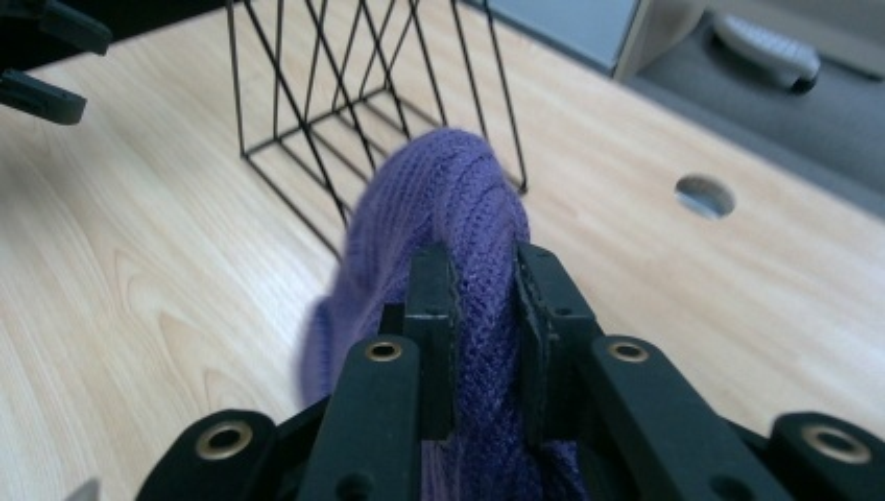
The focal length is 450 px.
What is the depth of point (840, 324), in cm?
31.7
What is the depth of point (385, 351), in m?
0.072
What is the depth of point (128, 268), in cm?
32.1
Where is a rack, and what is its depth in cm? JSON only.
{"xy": [366, 103], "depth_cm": 44.4}
